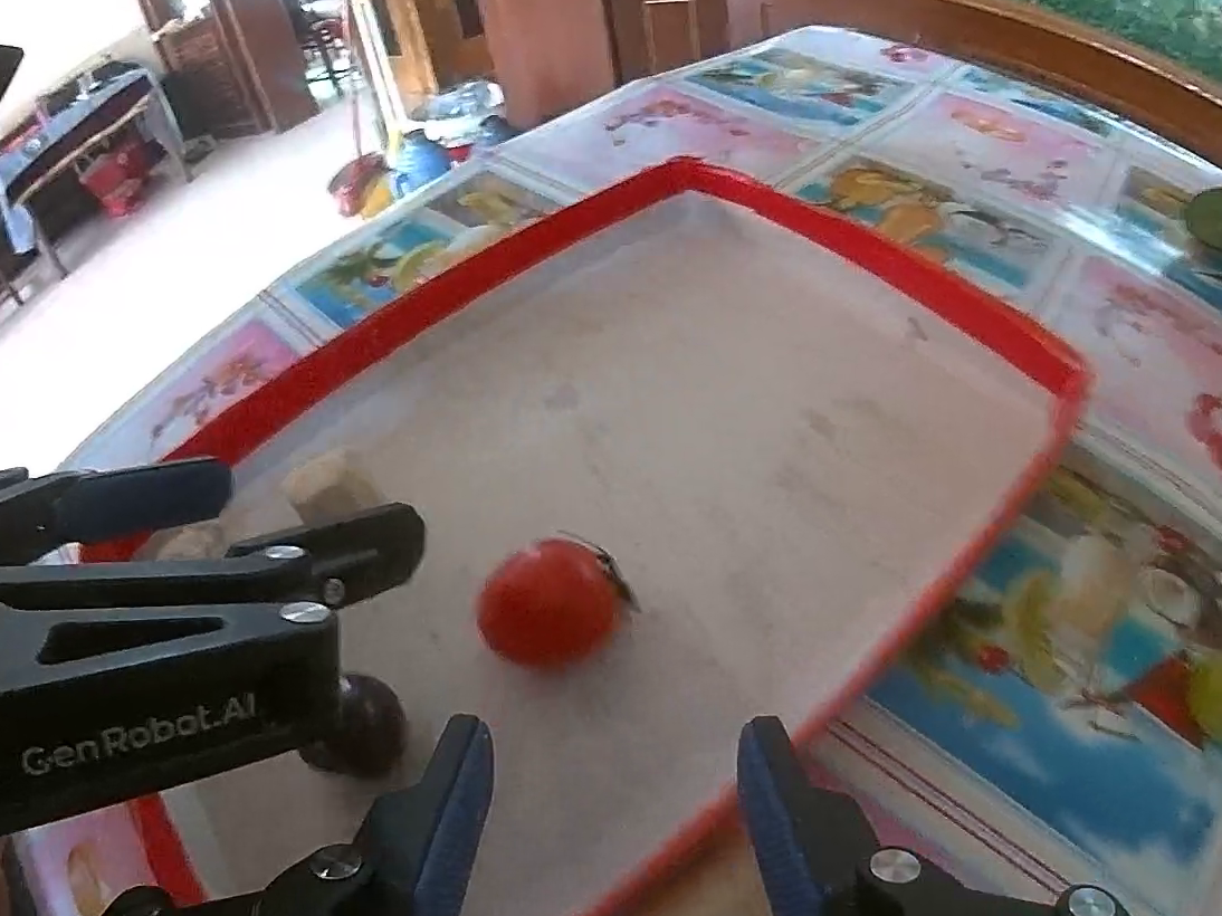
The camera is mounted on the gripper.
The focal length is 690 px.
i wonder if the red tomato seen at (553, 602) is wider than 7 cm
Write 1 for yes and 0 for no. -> 0
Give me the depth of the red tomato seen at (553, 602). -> Approximately 157 mm.
